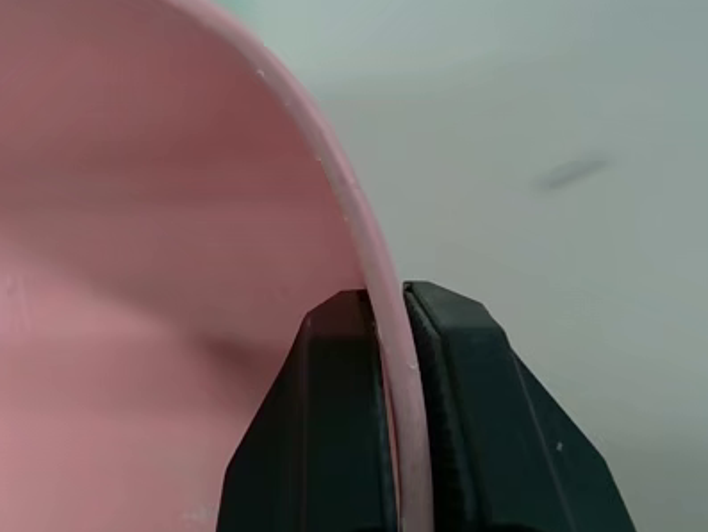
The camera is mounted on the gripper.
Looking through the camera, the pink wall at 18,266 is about 13.6cm away.
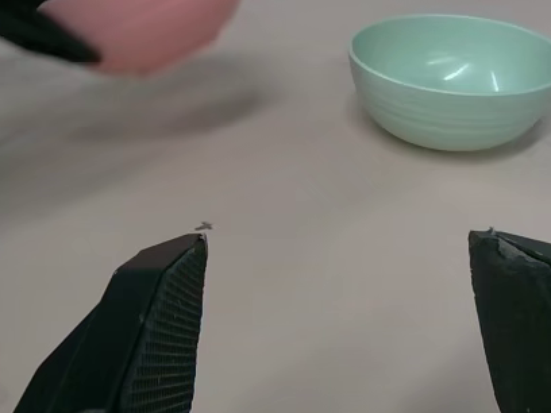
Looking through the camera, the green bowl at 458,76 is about 37.1cm away.
